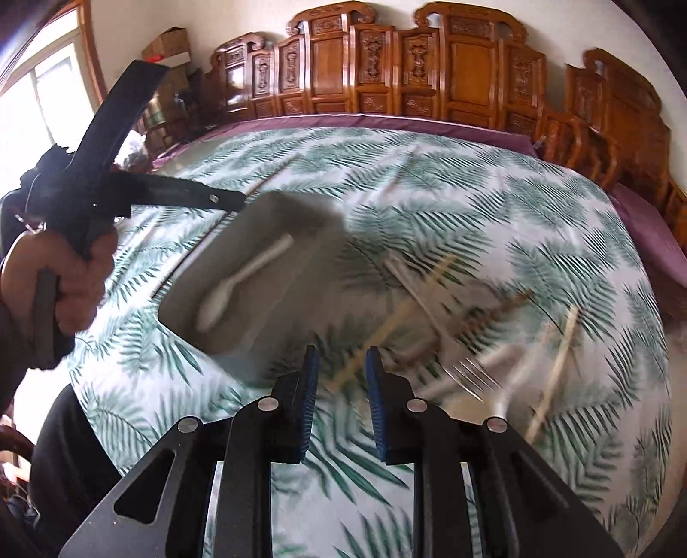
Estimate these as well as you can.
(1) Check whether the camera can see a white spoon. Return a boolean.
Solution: True
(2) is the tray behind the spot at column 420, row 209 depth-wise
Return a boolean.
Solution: False
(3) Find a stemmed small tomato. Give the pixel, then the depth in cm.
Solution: Stemmed small tomato not visible.
